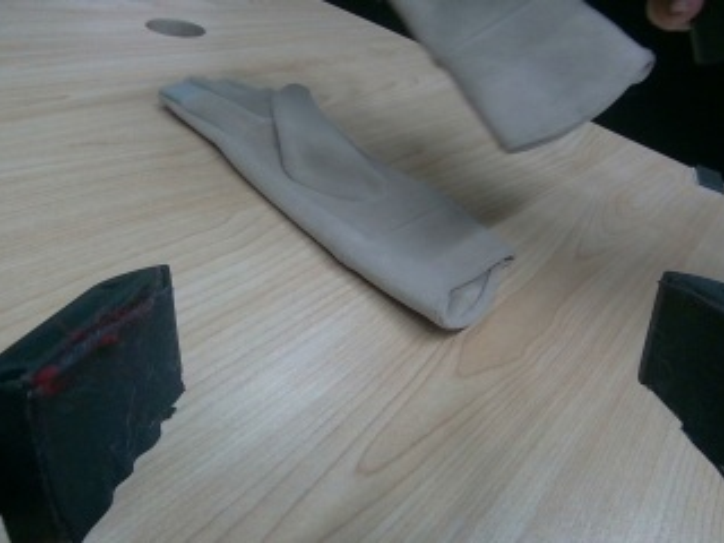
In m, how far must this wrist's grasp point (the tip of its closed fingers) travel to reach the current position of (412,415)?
0.07

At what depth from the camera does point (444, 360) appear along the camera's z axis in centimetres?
19.5

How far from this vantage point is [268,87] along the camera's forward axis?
14.64 inches

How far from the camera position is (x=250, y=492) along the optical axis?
141mm

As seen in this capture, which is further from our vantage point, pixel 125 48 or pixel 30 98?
pixel 125 48

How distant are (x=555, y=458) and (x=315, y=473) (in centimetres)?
8.4

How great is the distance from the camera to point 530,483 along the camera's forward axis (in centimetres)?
16.1

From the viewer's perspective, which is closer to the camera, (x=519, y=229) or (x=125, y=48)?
(x=519, y=229)

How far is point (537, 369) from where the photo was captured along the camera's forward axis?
0.20 metres

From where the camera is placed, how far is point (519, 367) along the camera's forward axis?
201mm

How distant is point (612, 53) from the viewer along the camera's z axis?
192 millimetres

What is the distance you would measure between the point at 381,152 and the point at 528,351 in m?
0.17

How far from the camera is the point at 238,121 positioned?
0.30 metres

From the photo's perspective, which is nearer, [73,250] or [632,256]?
[73,250]

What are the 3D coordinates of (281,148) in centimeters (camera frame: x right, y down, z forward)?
(-4.6, -7.1, 28.2)

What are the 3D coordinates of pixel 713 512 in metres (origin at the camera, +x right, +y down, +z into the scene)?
(0.120, 0.082, 0.166)

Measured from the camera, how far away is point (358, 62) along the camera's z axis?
459 millimetres

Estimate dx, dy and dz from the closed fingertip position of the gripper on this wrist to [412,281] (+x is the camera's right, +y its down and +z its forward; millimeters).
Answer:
(13, -3, 108)

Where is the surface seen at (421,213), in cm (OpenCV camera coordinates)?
(3.3, -3.2, 27.5)

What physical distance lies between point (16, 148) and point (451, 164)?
250 mm

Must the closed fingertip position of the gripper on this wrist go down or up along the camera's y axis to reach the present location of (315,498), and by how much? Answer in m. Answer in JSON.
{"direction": "down", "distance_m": 0.059}

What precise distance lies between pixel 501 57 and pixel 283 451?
6.76 inches

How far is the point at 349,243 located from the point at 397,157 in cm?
11.4

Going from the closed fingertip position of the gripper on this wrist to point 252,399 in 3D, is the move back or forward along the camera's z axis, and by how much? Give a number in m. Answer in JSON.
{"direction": "forward", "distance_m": 0.051}

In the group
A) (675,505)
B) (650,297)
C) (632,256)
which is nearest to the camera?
(675,505)

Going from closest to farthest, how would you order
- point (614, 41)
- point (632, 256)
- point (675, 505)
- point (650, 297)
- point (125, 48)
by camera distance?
point (675, 505) → point (614, 41) → point (650, 297) → point (632, 256) → point (125, 48)

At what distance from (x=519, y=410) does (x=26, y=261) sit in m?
0.20
